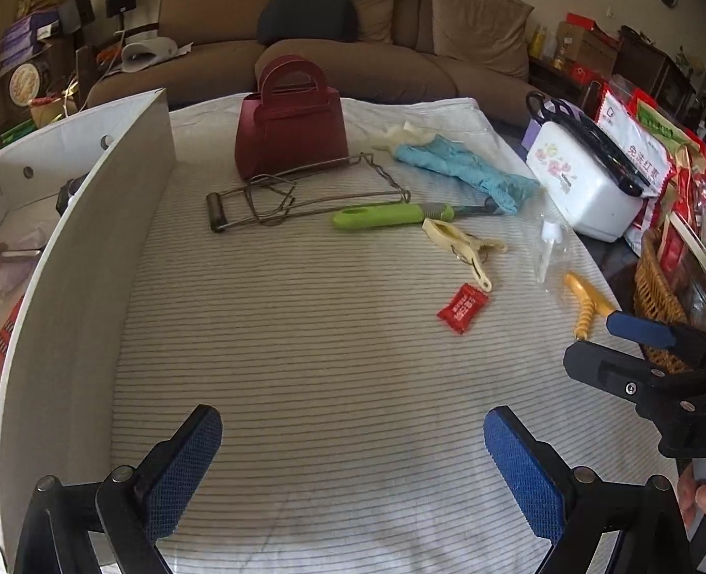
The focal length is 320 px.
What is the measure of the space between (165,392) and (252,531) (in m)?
0.102

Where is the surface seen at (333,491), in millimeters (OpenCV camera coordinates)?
(-11, 113, 151)

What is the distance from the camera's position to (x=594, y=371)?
109mm

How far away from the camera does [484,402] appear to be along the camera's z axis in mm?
195

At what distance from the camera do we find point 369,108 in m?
0.485

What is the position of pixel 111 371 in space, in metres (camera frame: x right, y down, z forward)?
(-0.163, 0.053, 0.164)

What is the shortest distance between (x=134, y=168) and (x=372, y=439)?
274mm

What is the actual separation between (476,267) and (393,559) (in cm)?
23.4

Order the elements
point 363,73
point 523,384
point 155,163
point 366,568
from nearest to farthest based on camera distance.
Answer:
1. point 366,568
2. point 523,384
3. point 155,163
4. point 363,73

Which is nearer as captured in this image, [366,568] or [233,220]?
[366,568]

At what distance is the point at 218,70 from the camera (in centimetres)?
74.7

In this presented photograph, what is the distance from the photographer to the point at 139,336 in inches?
7.52

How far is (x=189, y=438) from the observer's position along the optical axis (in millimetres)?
79

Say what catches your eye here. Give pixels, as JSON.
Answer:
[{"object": "white box", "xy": [76, 259]}]

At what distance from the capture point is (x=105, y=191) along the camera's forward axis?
16.1 centimetres

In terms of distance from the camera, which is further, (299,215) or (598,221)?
(598,221)

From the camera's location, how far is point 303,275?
9.57 inches

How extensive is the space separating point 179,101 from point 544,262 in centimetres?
105.8
